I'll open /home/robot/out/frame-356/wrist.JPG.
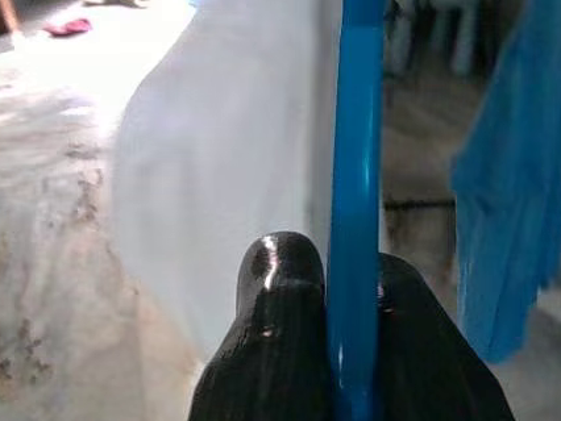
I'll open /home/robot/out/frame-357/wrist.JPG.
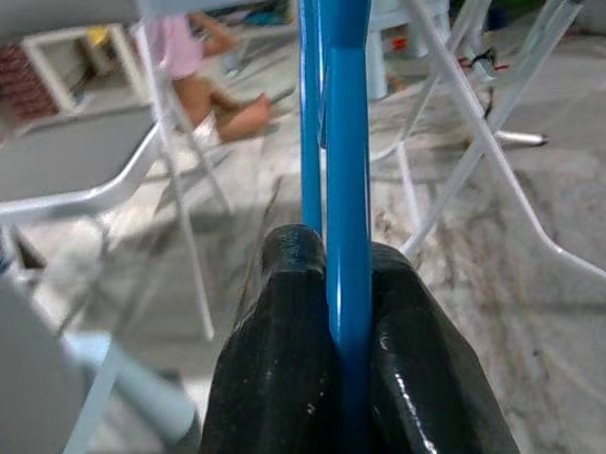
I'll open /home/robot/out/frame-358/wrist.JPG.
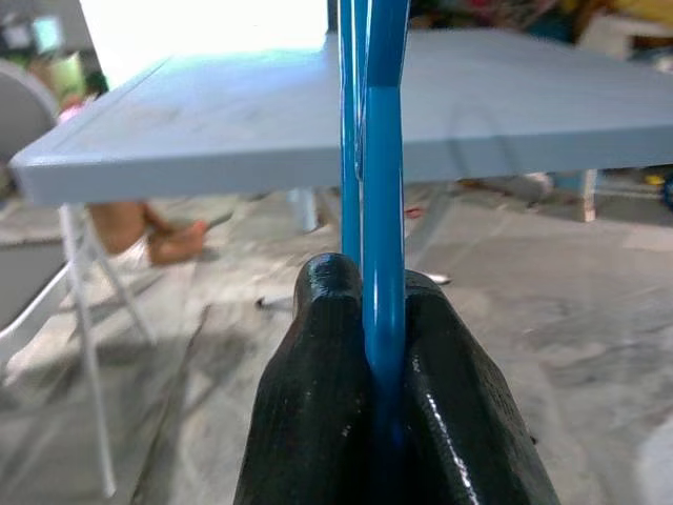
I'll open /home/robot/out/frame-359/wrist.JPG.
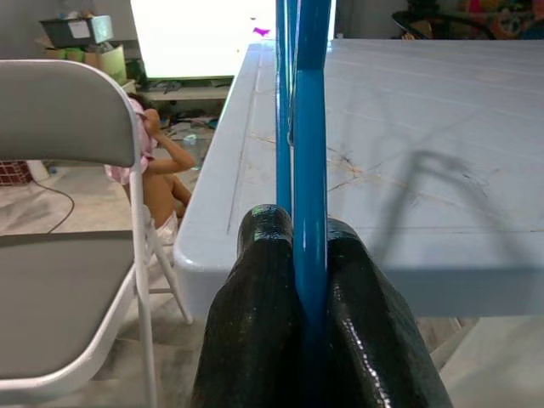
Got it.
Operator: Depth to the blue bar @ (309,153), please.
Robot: Approx. 7.2 centimeters.
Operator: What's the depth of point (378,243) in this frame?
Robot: Approx. 20.2 centimeters.
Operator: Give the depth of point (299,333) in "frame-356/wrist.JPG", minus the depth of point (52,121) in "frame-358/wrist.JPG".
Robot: -75.3 centimeters.
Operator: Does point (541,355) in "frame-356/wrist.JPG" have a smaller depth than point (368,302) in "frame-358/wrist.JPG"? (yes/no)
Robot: No.
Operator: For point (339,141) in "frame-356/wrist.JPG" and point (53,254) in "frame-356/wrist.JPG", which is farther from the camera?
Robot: Point (53,254) in "frame-356/wrist.JPG".
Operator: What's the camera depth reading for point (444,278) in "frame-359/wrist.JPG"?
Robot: Approx. 19.3 centimeters.
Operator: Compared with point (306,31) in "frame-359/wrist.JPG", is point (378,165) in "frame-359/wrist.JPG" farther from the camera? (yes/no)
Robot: Yes.
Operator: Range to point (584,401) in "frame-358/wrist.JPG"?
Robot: Approx. 98.0 centimeters.
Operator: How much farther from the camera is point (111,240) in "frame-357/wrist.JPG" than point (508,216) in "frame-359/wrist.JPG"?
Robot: 110.5 centimeters.
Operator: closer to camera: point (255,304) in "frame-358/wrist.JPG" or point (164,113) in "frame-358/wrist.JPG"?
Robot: Point (164,113) in "frame-358/wrist.JPG".
